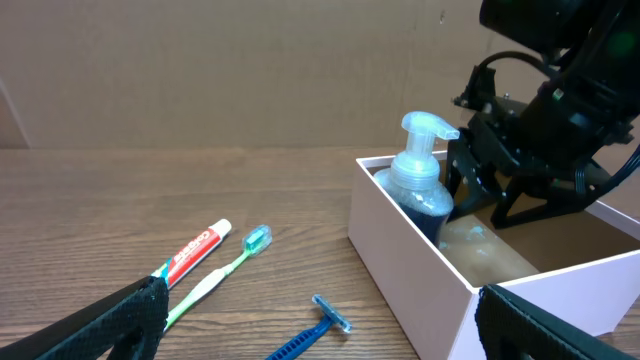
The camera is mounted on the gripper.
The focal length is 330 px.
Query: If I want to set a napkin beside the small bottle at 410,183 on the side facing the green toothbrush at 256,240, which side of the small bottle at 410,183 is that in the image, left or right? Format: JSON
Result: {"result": "left"}
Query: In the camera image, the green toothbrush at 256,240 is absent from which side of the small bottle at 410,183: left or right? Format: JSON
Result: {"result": "right"}
